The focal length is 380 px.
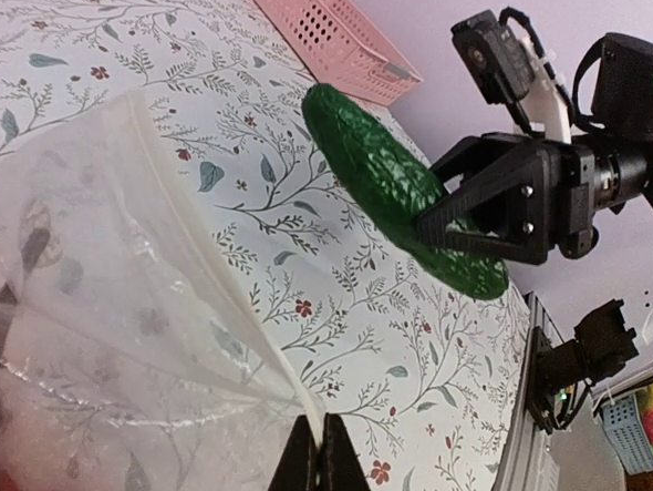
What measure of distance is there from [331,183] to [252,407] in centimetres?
23.2

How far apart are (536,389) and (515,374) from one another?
1.67 inches

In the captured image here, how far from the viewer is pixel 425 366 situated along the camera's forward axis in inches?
12.03

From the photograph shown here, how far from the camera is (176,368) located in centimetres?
17.0

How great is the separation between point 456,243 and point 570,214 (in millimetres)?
64

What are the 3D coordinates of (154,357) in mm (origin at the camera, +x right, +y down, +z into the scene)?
(-84, 55, 166)

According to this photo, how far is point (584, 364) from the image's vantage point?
1.326 ft

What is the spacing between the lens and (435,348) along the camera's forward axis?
0.33 metres

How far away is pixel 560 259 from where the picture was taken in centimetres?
60.1

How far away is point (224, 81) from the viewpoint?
33.9cm

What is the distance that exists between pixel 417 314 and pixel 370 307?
6.5 centimetres

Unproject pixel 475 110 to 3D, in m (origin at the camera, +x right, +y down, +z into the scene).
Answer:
(0.261, -0.234, 0.595)

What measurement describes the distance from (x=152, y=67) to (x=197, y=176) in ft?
0.41

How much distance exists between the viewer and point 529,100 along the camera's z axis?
0.607ft

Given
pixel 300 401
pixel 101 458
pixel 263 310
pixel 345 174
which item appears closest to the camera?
pixel 101 458

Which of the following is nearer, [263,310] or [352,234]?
[263,310]

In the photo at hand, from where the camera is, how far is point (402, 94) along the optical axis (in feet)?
2.15

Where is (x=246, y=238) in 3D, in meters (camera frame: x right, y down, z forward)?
(-0.054, -0.004, 0.251)

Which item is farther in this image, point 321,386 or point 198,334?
point 321,386

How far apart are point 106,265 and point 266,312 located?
0.326 ft

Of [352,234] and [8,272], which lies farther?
[352,234]

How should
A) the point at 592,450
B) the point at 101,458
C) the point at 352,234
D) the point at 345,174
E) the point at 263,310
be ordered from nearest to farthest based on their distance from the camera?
the point at 101,458
the point at 345,174
the point at 263,310
the point at 352,234
the point at 592,450

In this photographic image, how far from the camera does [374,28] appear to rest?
24.25 inches
